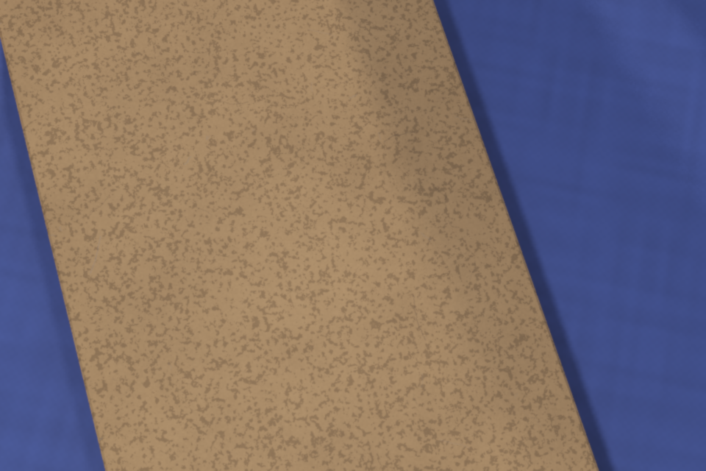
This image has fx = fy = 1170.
Depth-wise, the spot at column 404, row 468 or the spot at column 476, row 12: which comes first? Answer in a sentence. That's the spot at column 404, row 468.
Report the depth value at the spot at column 337, row 90. Give it in meters. Roughly is fine. Answer in a sentence. It's roughly 0.35 m from the lens.
Depth estimate for the spot at column 190, row 223, please. Give it in meters. Roughly is fine. Tell me briefly. 0.34 m, roughly.
What's the distance between the spot at column 476, row 12 and the spot at column 190, row 223? Give it in meters. Roughly is fine. Tell me briefly. roughly 0.12 m
Is it more than 0.8 m from the camera to the spot at column 643, row 294? (Y/N) N
How far is the spot at column 23, row 210 from where the picture was taken? Give it in meters. Roughly is fine. Tell me briefly. Maybe 0.36 m.
i need the depth for the spot at column 263, row 209
Give it in meters. Roughly is fine. Tell me briefly. Around 0.34 m.
